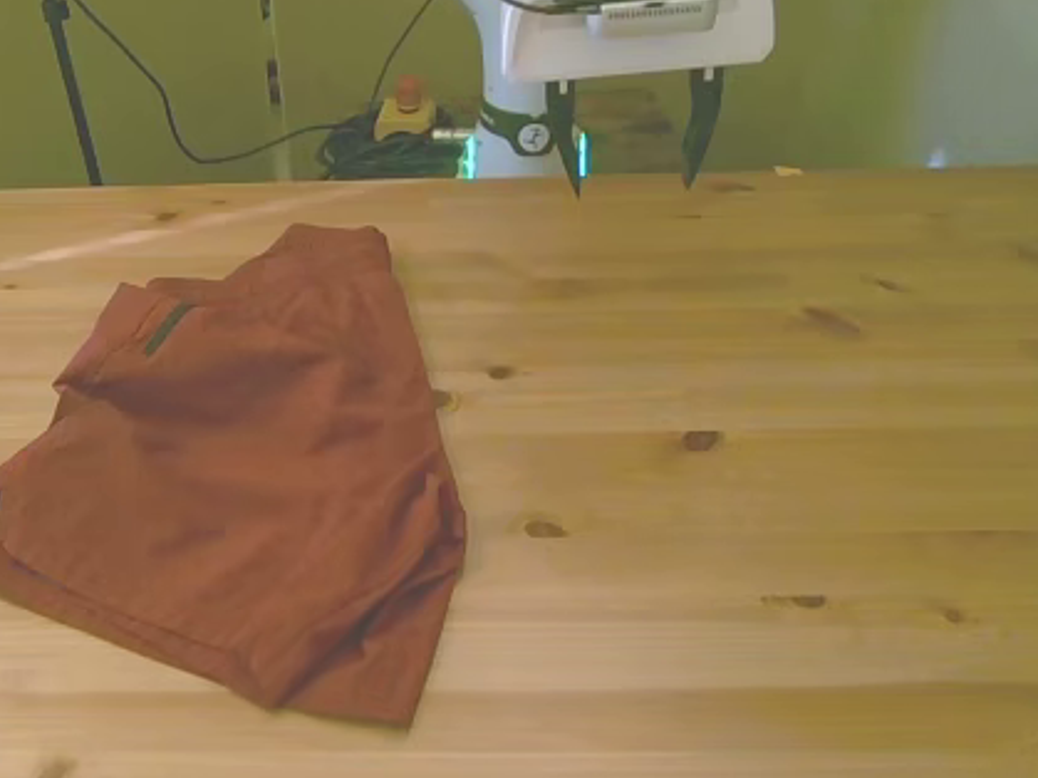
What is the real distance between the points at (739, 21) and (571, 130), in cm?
14.1
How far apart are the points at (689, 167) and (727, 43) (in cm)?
10.0
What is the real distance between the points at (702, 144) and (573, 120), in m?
0.102
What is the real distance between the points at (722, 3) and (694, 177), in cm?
13.5
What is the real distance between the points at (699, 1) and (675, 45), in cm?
3.5
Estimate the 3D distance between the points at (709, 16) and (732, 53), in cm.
3.3
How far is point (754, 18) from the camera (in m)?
0.692
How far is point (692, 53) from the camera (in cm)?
70.4
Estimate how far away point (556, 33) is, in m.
0.701
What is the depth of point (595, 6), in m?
0.694
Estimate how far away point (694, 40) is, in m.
0.700
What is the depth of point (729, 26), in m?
0.695
